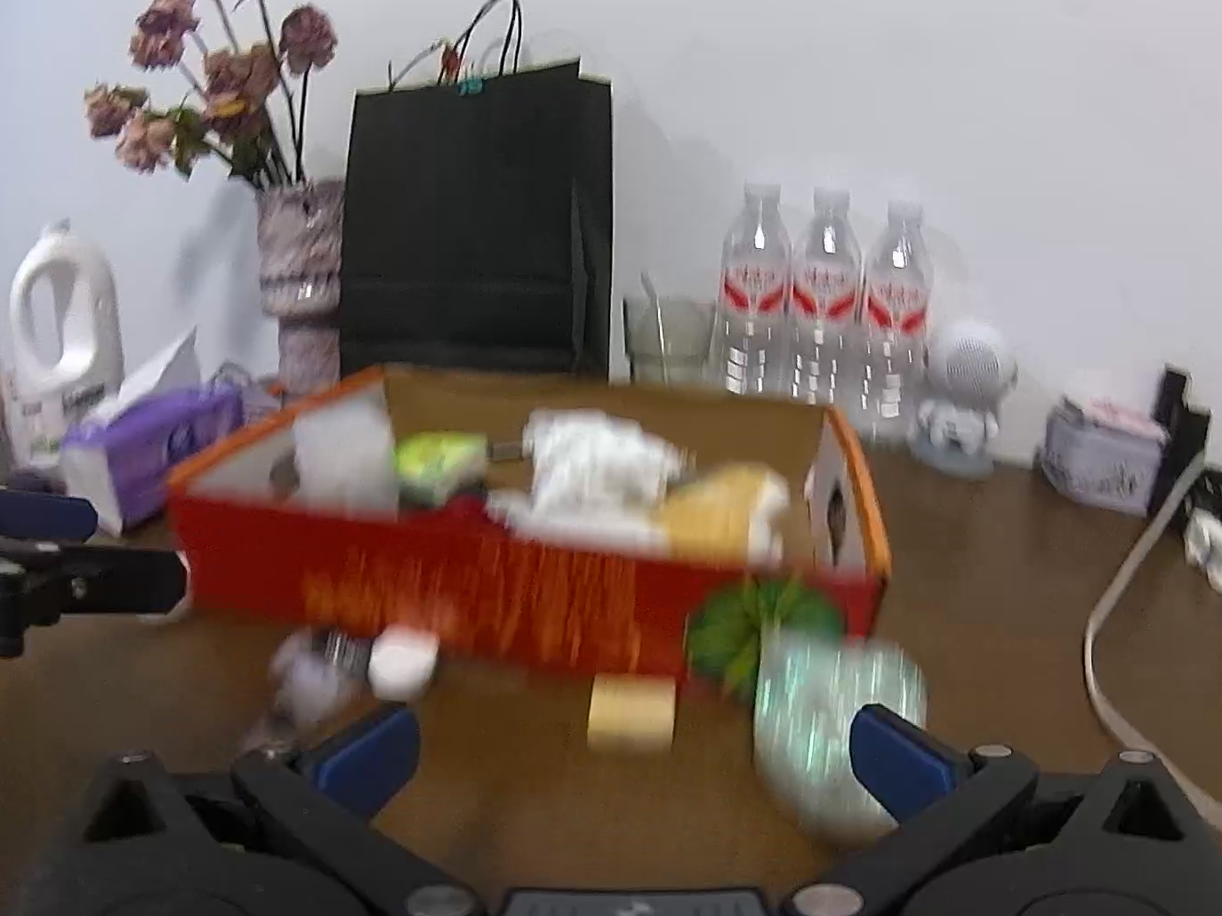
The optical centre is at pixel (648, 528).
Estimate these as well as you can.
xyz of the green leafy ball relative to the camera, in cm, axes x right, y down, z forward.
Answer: (4.4, 2.6, 23.5)
